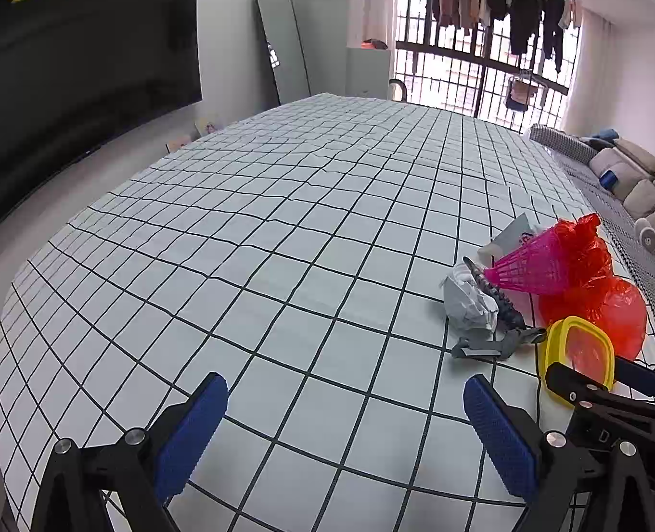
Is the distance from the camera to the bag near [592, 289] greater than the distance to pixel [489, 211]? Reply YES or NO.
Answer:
NO
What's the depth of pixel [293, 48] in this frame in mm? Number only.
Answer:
1802
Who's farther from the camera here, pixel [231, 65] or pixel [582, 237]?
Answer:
pixel [231, 65]
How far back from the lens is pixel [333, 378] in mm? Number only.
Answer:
171
